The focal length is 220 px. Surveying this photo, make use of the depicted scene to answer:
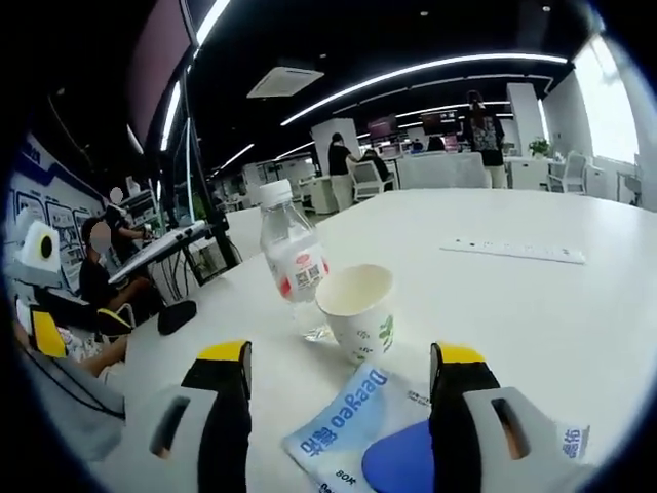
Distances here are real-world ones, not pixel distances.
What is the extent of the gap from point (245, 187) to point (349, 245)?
5.095 m

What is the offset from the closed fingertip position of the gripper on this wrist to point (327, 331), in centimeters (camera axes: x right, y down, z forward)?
(-2.3, 3.7, 10.8)

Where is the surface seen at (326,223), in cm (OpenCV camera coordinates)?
(-3.8, -9.0, 72.1)

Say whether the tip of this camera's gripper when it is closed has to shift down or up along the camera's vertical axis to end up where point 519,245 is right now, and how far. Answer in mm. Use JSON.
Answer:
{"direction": "up", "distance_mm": 63}

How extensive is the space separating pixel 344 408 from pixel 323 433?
2.7 centimetres

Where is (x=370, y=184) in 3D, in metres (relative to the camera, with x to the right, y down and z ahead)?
(0.432, -0.900, 2.834)

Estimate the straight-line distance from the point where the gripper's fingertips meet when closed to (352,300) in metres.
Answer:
0.042

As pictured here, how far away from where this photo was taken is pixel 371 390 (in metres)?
0.145

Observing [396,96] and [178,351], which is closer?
[178,351]

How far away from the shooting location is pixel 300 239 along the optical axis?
0.639 ft

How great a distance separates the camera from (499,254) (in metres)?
0.292

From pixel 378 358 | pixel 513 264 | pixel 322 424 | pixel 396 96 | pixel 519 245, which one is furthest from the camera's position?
pixel 396 96

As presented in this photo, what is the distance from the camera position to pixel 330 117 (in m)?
4.859

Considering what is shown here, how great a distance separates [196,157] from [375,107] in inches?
209.64

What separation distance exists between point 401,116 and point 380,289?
5481 millimetres

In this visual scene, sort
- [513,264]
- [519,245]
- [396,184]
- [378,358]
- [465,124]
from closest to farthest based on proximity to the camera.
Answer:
[378,358], [513,264], [519,245], [465,124], [396,184]

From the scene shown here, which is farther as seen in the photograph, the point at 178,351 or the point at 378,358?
the point at 178,351

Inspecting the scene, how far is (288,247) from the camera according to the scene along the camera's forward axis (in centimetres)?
19.1

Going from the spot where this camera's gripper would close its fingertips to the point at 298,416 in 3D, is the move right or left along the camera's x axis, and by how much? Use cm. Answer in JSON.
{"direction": "left", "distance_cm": 4.6}

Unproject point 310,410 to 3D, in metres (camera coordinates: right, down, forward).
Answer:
(-0.024, 0.140, 0.151)

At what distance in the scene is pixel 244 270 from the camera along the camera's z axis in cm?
50.2

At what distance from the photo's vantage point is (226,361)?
76 mm

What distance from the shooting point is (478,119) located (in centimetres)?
169.0

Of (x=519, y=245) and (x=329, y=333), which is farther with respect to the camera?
(x=519, y=245)

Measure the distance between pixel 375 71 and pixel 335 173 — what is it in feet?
6.935

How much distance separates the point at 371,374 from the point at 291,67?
3181 mm

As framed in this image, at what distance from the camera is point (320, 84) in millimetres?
3083
